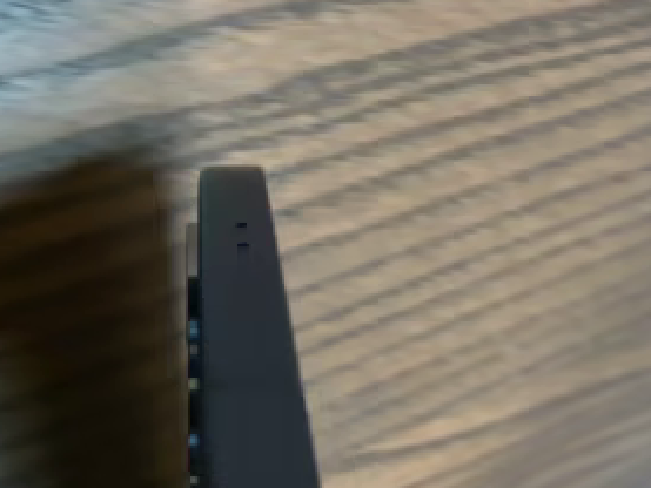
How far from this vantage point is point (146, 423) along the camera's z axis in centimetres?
12.3

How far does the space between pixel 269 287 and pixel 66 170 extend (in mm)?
34

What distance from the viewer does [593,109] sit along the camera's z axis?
0.172 meters

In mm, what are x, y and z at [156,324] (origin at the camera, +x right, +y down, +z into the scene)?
(-27, 13, 118)

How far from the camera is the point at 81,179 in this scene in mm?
102

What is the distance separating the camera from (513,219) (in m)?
0.168

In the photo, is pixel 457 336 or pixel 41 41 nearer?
pixel 41 41

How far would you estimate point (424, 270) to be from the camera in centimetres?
15.5

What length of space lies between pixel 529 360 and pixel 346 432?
2.31 inches

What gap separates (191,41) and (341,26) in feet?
0.088

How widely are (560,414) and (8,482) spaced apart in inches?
6.00

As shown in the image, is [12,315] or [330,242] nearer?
[12,315]

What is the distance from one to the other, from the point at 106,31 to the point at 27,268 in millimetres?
33

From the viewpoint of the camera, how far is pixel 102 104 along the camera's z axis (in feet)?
0.331

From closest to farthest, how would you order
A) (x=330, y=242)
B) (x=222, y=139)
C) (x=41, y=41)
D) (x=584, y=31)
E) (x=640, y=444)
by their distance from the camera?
(x=41, y=41)
(x=222, y=139)
(x=330, y=242)
(x=584, y=31)
(x=640, y=444)

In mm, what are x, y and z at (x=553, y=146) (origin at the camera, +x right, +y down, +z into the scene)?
(47, -20, 168)

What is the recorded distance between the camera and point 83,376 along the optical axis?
112 mm

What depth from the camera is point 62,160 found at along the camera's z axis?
0.099 meters

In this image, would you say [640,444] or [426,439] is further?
[640,444]

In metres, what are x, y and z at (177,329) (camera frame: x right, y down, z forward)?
(-0.024, 0.014, 0.121)

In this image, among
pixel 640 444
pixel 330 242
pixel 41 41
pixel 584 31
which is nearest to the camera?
pixel 41 41

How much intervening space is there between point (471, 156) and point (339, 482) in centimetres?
7.2

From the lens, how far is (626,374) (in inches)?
9.04
